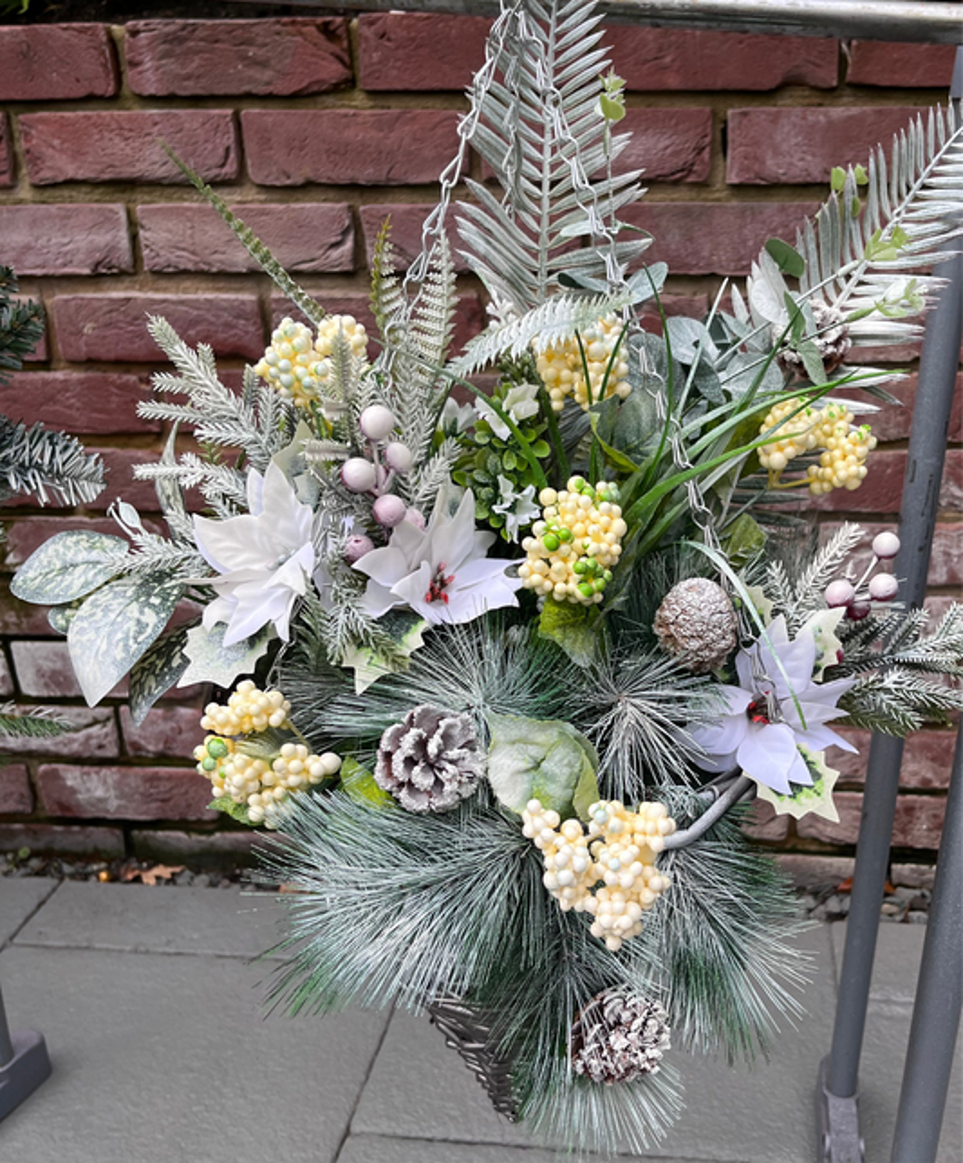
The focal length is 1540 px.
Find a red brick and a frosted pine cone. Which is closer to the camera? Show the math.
Red brick: pixel (719, 60), depth: about 161.7 cm
Frosted pine cone: pixel (430, 759), depth: about 89.2 cm
Compare the depths: 89.2 < 161.7
Closer: frosted pine cone
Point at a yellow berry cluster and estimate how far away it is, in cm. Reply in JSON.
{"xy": [604, 864], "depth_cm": 85.5}
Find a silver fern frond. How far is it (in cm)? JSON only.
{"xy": [539, 329], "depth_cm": 89.3}
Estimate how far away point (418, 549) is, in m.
0.937
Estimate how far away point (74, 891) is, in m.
2.061
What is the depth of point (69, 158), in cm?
172.8
